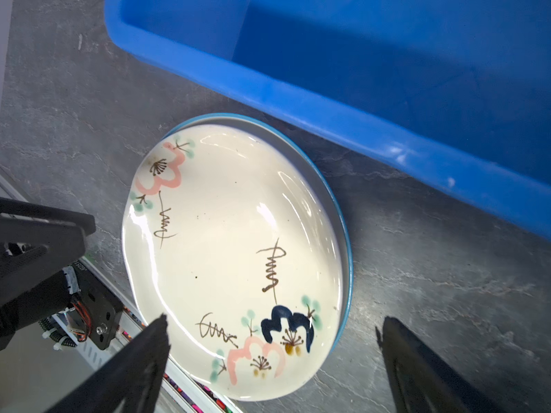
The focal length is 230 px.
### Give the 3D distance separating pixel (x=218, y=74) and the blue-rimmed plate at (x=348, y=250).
About 11.5cm

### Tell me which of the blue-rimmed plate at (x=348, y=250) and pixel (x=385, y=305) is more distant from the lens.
Pixel (x=385, y=305)

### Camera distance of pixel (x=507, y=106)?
About 13.2cm

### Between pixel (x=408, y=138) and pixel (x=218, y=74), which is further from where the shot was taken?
Pixel (x=218, y=74)

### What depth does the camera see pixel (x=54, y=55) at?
About 29.7cm

